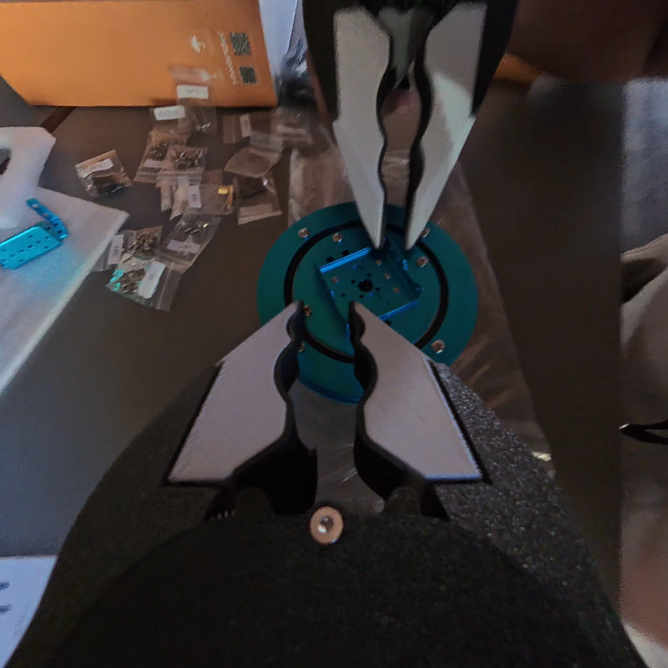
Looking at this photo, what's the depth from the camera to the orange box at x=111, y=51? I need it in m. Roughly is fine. ~0.28 meters
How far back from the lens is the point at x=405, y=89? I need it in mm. ~191 millimeters
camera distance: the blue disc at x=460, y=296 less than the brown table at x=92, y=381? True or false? True
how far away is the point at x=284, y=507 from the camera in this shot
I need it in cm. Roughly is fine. ~19 centimeters
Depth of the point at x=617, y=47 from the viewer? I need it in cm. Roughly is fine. ~25 centimeters
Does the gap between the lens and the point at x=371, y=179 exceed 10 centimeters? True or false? True
